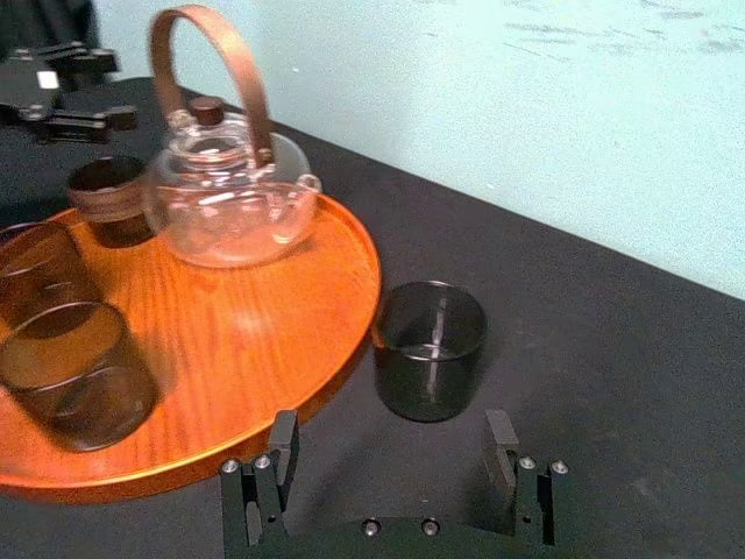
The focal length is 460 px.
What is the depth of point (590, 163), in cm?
38.7
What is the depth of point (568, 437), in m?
0.264
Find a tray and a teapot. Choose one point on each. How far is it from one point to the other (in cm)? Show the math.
Tray: pixel (247, 344), depth ≈ 32.1 cm
Teapot: pixel (231, 191), depth ≈ 34.6 cm
Offset across the image ≈ 11.4 cm
Depth offset = 34.6 − 32.1 = 2.5 cm
Distance = √(offset across the image² + depth offset²) = √(11.4² + 2.5²) = 11.7 cm
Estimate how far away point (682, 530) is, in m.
0.224
